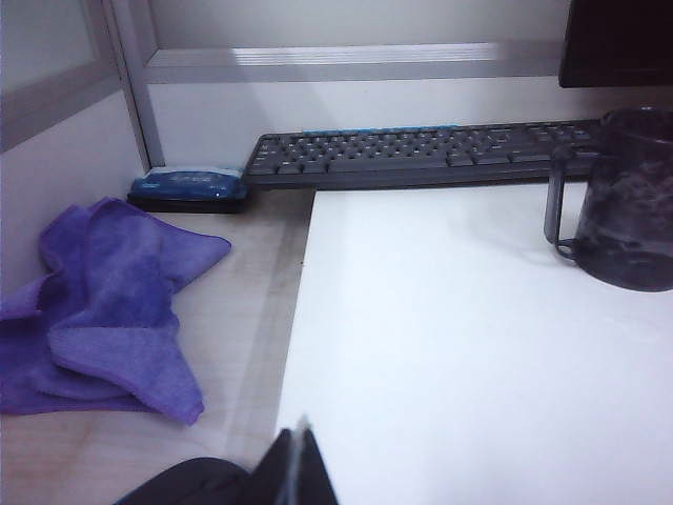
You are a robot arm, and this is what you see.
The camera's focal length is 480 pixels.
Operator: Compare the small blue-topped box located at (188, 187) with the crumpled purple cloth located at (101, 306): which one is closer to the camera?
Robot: The crumpled purple cloth.
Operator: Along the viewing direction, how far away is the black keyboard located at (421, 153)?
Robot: Approximately 47.9 cm.
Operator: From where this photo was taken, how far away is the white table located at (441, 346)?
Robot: Approximately 27.0 cm.
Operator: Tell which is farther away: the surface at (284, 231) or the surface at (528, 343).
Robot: The surface at (284, 231).
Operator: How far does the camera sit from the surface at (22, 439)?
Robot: Approximately 28.9 cm.
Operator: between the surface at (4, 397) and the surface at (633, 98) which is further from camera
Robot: The surface at (633, 98).
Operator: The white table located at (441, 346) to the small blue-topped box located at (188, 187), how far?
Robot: Approximately 38.2 cm.
